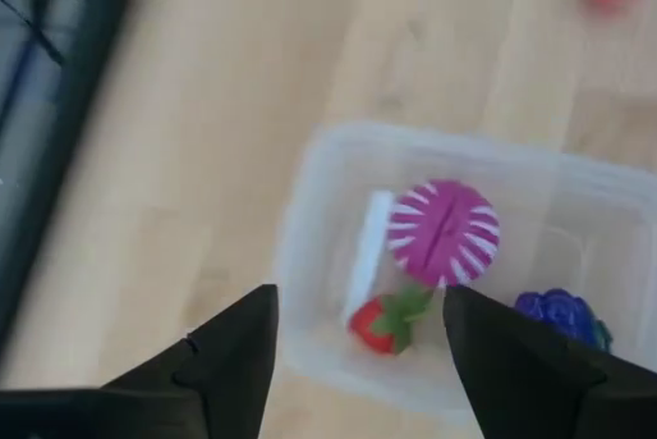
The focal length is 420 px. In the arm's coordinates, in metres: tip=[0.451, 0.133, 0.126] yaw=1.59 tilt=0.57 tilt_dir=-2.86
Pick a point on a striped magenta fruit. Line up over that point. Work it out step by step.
Striped magenta fruit: at (444, 222)
Spot straight below the gripper: (380, 311)
Offset right in the picture ~ 0.031 m
Offset up in the picture ~ 0.041 m
Picture right, in the arm's axes = (cos(yaw), sin(yaw)) = (cos(1.59), sin(1.59)) = (-0.019, 1.000)
Picture up, in the arm's axes = (-sin(yaw), cos(yaw)) = (-1.000, -0.019)
Move = offset right * picture right + offset up * picture up = 0.031 * (-0.019, 1.000) + 0.041 * (-1.000, -0.019) = (-0.042, 0.030) m
New position = tip + move = (0.451, 0.133) + (-0.042, 0.030) = (0.409, 0.163) m
Distance to move = sqrt((-0.042)**2 + 0.030**2) = 0.052 m
Lined up already (within 0.02 m)? 0.052 >= 0.02, so no
